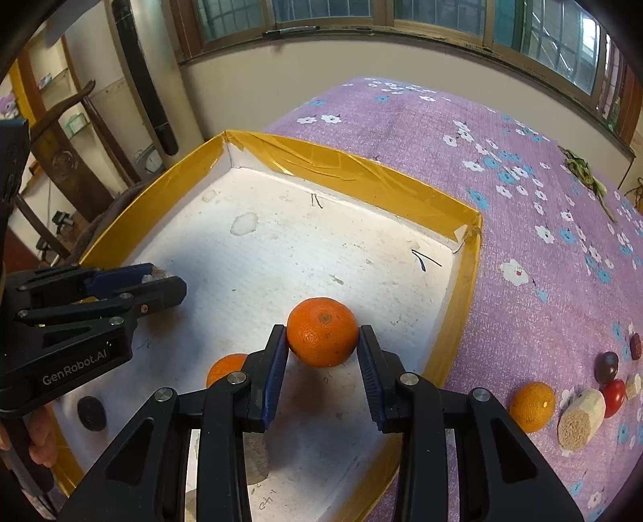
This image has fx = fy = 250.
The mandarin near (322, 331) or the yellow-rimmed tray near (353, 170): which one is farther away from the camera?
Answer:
Farther: the yellow-rimmed tray
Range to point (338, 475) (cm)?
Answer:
It's roughly 9.4 centimeters from the lens.
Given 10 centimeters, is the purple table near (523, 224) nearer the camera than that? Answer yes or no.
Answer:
No.
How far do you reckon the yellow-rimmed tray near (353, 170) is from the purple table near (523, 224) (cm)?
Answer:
My estimate is 17.1 centimeters.
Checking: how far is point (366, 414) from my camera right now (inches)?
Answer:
It's roughly 4.4 inches from the lens.
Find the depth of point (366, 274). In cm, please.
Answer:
I'd estimate 15.6 centimeters.
